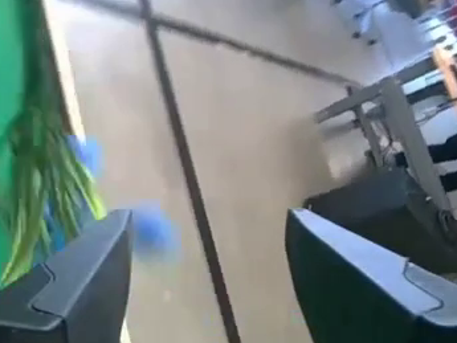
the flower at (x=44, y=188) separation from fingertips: 36 cm
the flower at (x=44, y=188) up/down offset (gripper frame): down 13 cm
